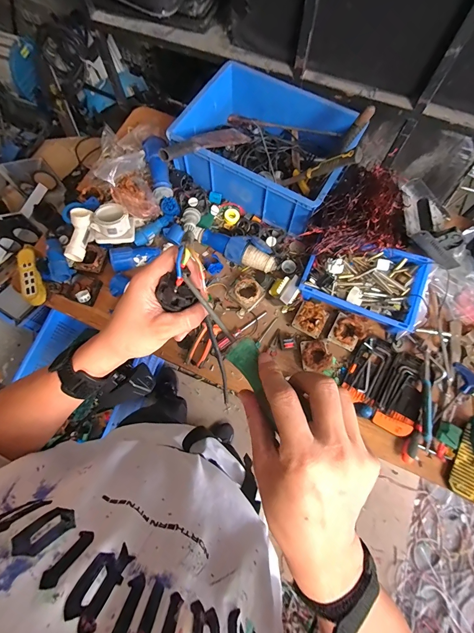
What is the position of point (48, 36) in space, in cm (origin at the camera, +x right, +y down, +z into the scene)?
(-85.0, -126.2, 138.1)

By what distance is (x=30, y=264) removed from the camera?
35.88 inches

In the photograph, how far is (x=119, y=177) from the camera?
33.14 inches

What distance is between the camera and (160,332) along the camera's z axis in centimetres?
27.9

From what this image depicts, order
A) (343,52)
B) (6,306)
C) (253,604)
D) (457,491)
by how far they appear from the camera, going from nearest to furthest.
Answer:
(253,604), (457,491), (343,52), (6,306)

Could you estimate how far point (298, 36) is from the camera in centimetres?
86.6

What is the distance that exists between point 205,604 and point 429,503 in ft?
5.465

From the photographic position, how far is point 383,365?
33.26 inches

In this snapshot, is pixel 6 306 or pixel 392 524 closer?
pixel 6 306

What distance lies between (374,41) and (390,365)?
0.890 meters

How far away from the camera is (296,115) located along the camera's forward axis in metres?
1.015

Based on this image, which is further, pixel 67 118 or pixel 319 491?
pixel 67 118

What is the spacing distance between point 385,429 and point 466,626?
54.03 inches

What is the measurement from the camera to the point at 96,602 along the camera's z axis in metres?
0.209

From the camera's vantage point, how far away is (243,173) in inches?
32.72

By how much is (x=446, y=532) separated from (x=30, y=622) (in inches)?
73.73

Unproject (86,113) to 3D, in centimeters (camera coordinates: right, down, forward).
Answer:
(-79.7, -107.1, 161.5)

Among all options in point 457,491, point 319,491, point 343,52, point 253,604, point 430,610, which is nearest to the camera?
point 319,491

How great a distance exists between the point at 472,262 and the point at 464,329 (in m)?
0.204

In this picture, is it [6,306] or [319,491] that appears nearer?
[319,491]

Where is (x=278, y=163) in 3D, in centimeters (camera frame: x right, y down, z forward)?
(13.7, -50.6, 101.4)

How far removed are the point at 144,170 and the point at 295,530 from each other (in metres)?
1.084

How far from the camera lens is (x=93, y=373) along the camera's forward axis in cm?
30.5
